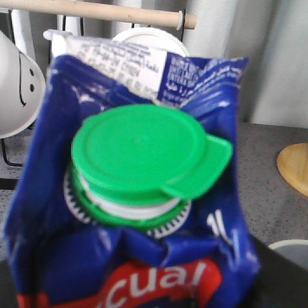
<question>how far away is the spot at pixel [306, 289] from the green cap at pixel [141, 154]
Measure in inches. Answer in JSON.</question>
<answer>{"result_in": 1.7}</answer>
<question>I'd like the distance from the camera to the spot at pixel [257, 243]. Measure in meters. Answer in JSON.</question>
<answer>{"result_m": 0.080}</answer>
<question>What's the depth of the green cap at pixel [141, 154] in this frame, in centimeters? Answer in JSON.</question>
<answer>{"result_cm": 6.5}</answer>
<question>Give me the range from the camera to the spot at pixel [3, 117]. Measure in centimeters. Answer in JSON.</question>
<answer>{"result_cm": 24.4}</answer>
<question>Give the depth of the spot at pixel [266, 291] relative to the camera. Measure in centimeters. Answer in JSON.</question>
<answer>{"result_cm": 6.5}</answer>
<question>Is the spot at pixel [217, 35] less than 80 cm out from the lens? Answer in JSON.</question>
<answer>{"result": true}</answer>
